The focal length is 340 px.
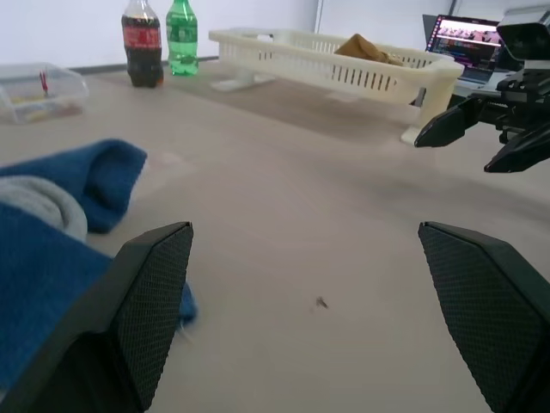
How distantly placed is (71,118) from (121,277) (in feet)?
1.541

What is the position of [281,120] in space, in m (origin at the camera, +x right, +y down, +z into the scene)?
(0.007, -0.138, 0.522)

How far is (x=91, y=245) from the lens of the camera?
0.769 ft

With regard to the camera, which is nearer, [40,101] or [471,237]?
[471,237]

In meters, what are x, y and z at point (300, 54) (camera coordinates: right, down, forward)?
(0.033, -0.218, 0.473)

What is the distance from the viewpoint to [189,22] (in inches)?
24.83

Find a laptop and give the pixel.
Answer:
(471,40)

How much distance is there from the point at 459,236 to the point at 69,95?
0.534 m

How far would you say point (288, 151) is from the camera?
0.412 metres

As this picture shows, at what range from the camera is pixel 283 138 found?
45.0 centimetres

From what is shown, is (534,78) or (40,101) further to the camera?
(40,101)

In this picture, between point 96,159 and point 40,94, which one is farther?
point 40,94

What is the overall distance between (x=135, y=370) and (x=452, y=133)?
32.4cm

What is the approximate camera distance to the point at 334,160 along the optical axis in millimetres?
404

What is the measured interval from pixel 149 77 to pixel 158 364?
60.4 centimetres

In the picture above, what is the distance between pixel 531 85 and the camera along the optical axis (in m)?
0.275

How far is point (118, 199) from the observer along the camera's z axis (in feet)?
0.844

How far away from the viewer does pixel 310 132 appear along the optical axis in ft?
1.576
